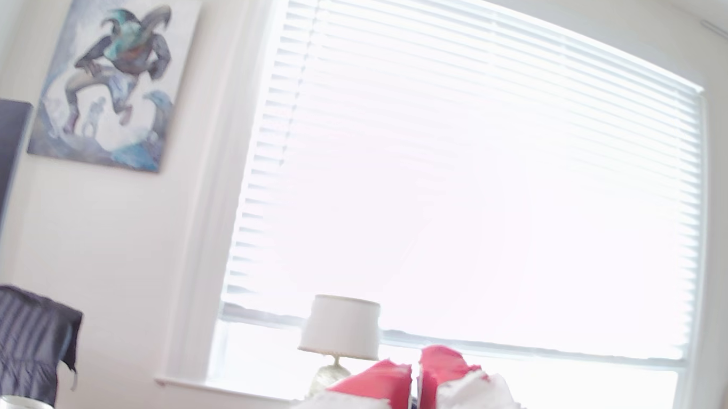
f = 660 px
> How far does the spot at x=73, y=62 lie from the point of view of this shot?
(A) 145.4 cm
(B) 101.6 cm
(B)
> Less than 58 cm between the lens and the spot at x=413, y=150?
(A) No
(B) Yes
(A)
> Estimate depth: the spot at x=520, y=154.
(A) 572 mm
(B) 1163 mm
(B)
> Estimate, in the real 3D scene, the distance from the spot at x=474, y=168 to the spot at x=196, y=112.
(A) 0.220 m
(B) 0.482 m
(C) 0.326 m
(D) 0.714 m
(B)
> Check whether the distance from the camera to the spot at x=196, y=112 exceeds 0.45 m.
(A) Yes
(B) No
(A)
